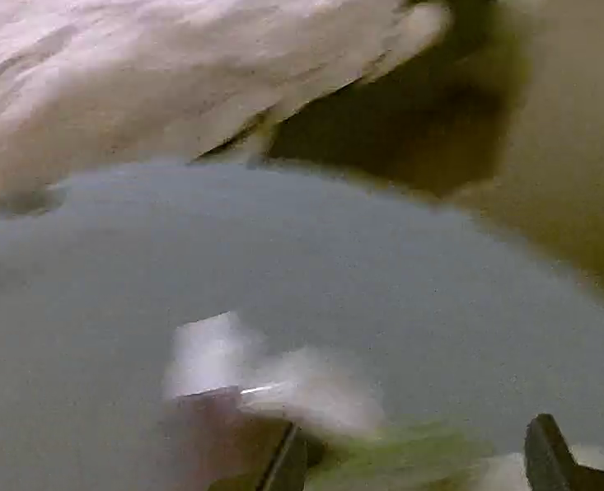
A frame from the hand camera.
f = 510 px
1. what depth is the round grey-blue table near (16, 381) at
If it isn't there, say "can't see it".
Looks like 18.4 cm.
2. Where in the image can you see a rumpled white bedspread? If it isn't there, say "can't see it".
(58, 44)
